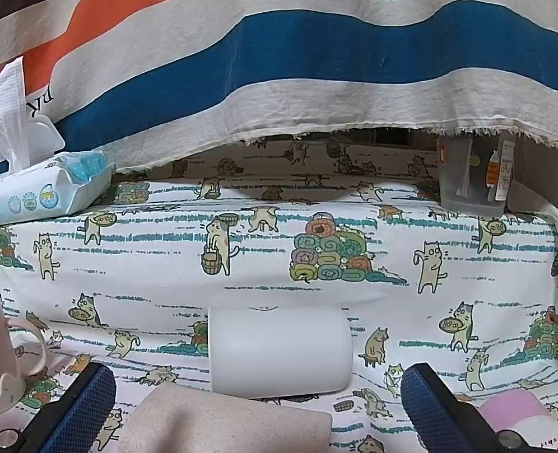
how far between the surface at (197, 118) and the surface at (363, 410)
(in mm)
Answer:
Approximately 324 mm.
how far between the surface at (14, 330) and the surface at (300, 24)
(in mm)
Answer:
Approximately 474 mm.
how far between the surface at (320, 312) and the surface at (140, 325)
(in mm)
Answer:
Approximately 187 mm.
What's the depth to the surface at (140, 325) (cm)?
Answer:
Approximately 32.4 cm.
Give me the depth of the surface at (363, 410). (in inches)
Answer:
Approximately 9.6 in.
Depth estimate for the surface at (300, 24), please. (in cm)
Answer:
Approximately 25.6 cm.
